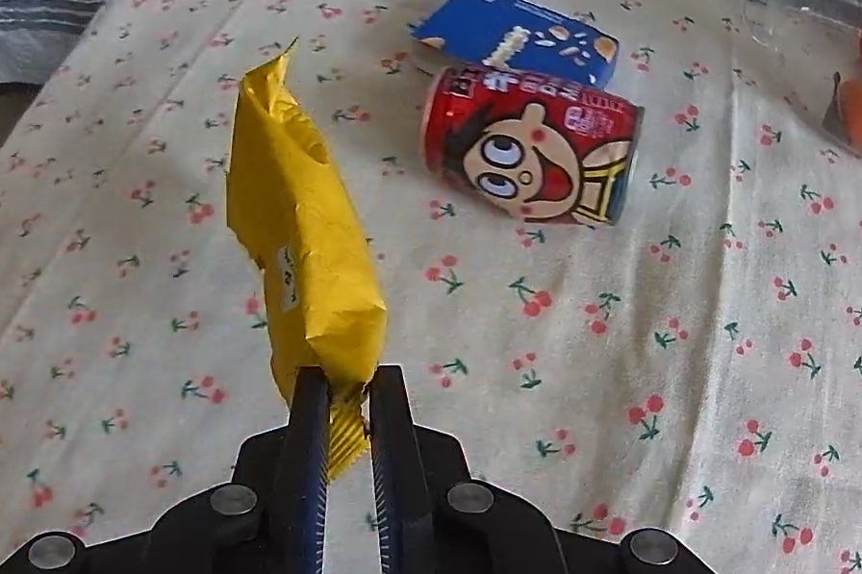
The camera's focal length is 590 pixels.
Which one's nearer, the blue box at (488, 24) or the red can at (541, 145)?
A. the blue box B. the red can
B
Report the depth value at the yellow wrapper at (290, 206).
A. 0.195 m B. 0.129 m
B
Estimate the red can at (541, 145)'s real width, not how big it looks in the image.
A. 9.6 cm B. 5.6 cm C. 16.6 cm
B
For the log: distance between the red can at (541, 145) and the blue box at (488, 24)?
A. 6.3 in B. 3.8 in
B
